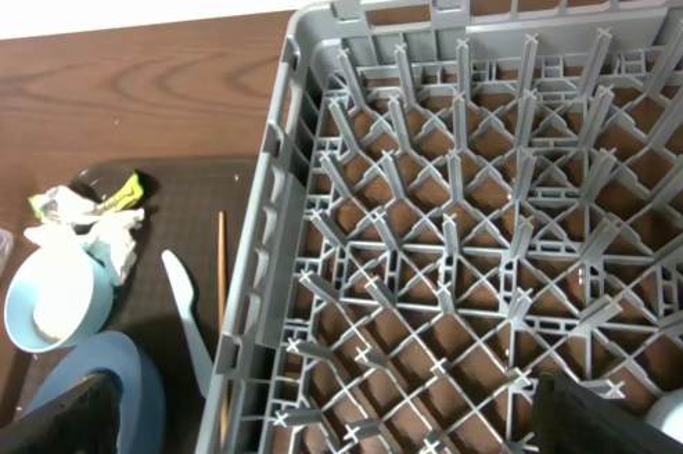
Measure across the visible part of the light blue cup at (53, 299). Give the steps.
True size ≈ 12.2 cm
Opposite edges: (6, 299), (112, 299)
Size in the image = 112 - 6 = 106 px
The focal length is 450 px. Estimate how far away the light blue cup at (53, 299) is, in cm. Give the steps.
Depth = focal length * true size / size in the image = 450 * 12.2 / 106 = 51.8 cm
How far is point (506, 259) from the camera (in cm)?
38.4
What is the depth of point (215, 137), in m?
0.542
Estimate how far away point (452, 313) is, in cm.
38.5
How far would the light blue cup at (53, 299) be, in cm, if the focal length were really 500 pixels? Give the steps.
Depth = focal length * true size / size in the image = 500 * 12.2 / 106 = 57.5 cm
